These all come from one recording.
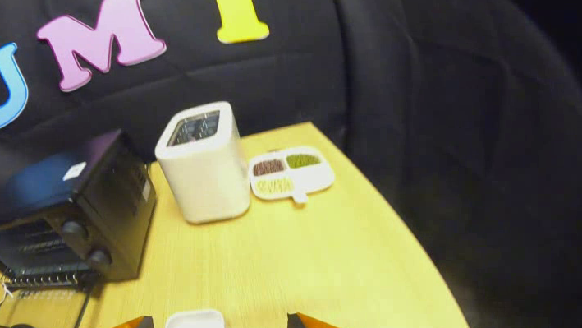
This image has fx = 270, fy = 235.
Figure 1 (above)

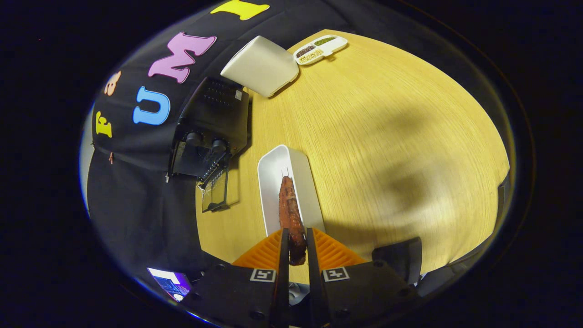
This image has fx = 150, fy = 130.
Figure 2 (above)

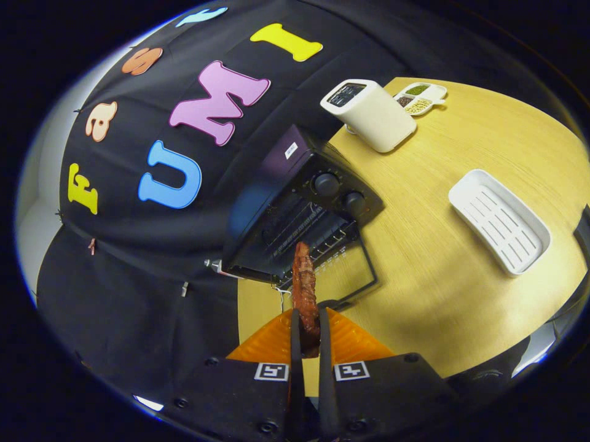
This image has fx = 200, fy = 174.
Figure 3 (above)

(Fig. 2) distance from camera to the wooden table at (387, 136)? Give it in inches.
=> 6.3 inches
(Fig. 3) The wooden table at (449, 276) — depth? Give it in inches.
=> 8.2 inches
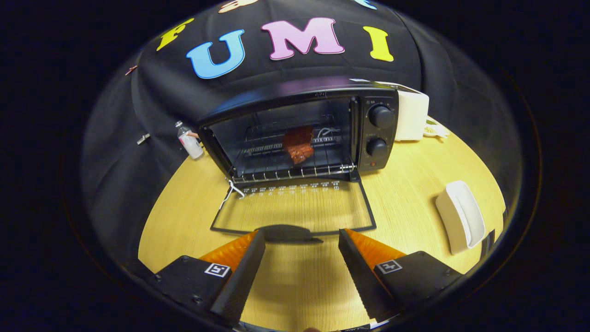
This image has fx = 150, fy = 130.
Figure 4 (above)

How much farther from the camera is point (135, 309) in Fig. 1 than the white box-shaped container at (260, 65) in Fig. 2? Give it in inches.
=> 1.9 inches
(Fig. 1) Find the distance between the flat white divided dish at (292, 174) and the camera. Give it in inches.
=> 20.3 inches
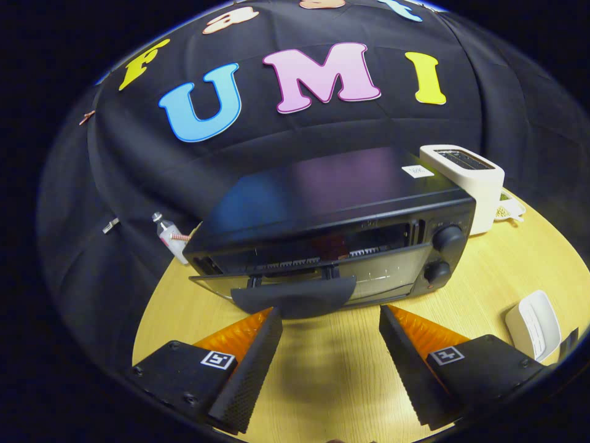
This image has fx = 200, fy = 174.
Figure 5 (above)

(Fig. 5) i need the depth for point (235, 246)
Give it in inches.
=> 7.4 inches
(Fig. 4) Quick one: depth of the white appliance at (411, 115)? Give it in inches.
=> 10.4 inches
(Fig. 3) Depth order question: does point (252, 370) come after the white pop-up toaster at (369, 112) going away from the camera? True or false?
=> False
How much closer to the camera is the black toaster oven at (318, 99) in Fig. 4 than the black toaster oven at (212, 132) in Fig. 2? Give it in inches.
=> 4.3 inches
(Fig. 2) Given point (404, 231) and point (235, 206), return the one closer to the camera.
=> Point (404, 231)
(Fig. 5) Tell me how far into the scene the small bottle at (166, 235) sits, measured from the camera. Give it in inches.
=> 18.4 inches
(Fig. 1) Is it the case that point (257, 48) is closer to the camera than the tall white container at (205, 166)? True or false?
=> False
